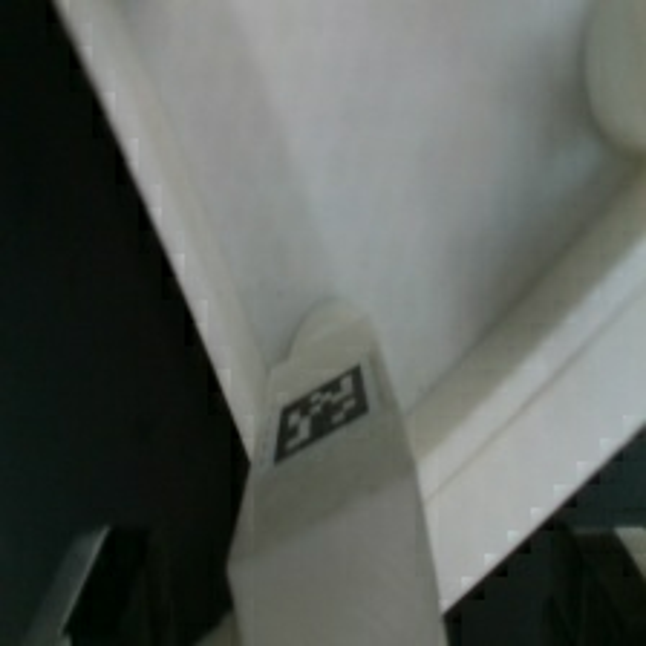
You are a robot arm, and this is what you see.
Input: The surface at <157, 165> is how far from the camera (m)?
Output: About 0.130 meters.
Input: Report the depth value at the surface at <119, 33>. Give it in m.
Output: About 0.143 meters.
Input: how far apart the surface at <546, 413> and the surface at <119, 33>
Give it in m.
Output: About 0.146 meters.
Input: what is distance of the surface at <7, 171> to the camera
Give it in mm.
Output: About 153 millimeters.
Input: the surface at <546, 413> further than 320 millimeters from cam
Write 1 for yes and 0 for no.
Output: 0
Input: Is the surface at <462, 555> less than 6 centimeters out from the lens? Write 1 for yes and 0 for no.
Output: 0
